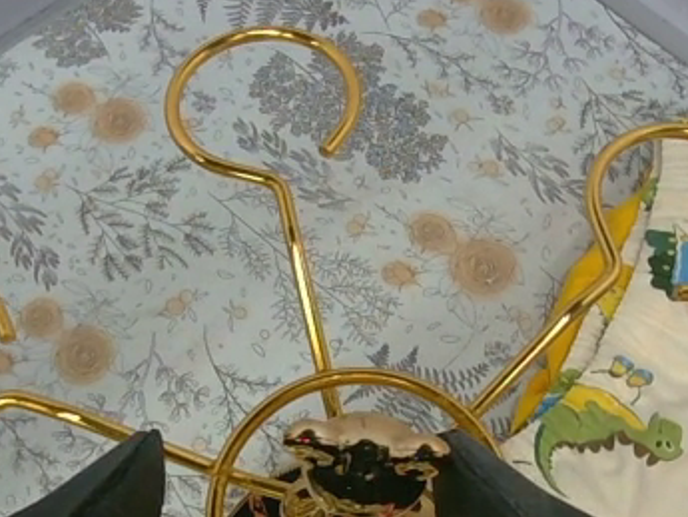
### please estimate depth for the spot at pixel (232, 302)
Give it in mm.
~502 millimetres

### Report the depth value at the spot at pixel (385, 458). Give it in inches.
~5.1 inches

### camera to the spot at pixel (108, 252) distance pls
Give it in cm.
~51.7 centimetres

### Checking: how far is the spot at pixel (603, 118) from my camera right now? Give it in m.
~0.580 metres

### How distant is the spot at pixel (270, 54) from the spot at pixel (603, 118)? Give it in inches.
~9.7 inches

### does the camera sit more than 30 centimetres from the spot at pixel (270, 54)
yes

